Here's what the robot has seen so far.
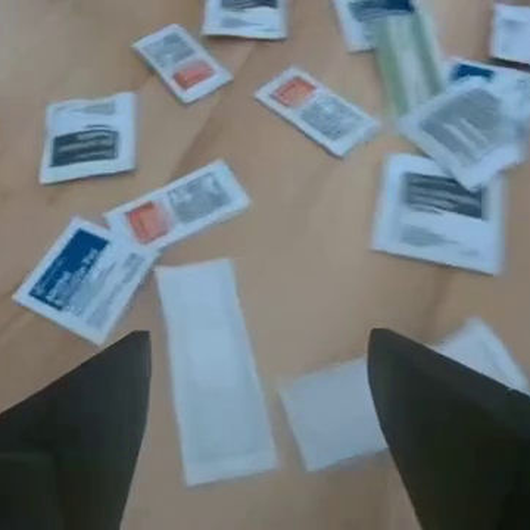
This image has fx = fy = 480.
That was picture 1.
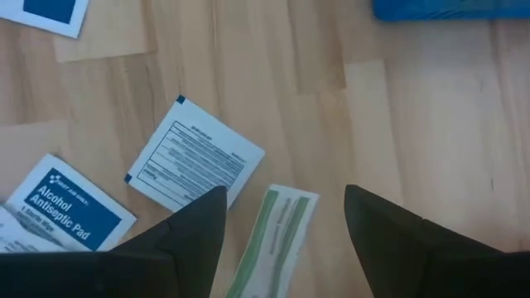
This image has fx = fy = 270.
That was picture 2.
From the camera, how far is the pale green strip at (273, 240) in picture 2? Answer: 13.7 cm
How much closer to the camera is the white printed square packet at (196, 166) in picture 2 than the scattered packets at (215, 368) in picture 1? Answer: 6.1 cm
